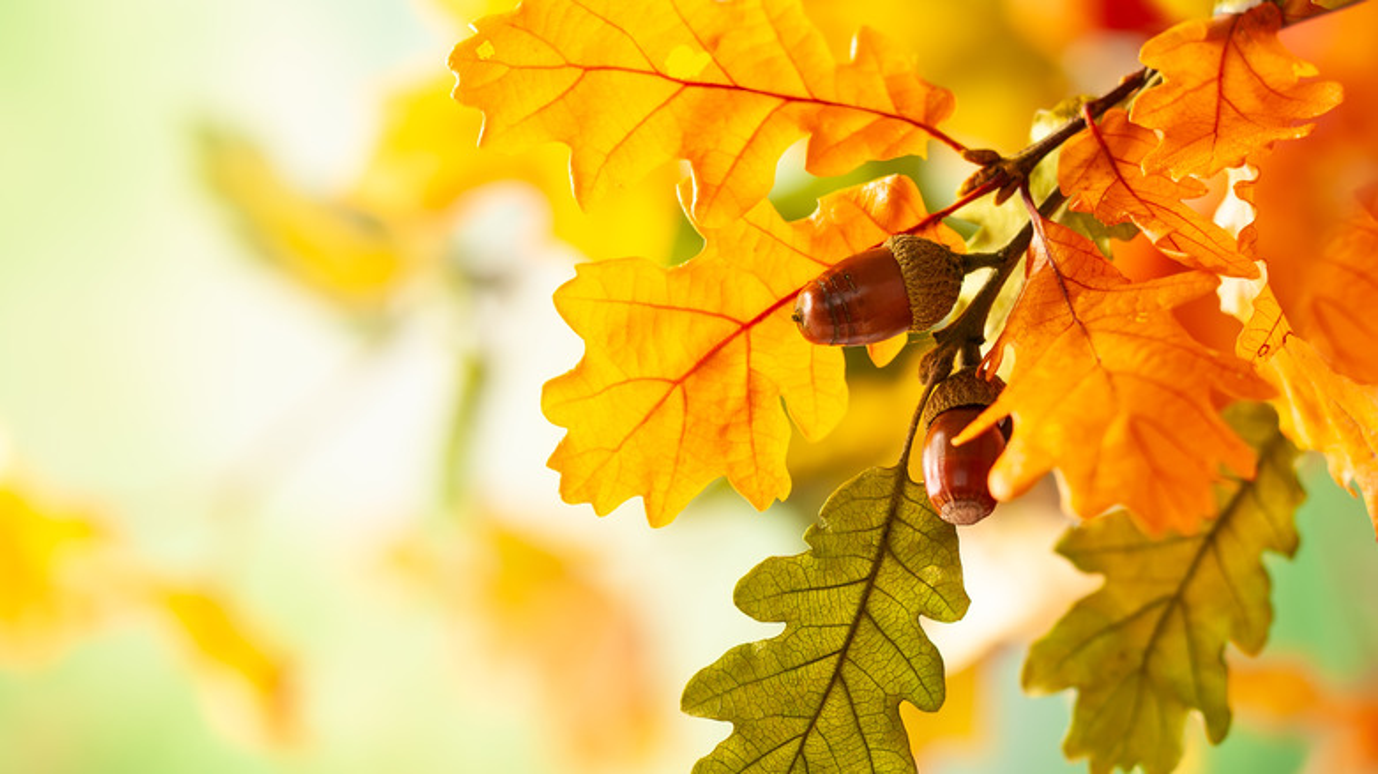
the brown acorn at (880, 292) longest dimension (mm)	26
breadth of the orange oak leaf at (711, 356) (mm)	46
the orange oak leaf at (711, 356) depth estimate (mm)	274
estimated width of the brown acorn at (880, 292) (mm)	13
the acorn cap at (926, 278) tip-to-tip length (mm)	13
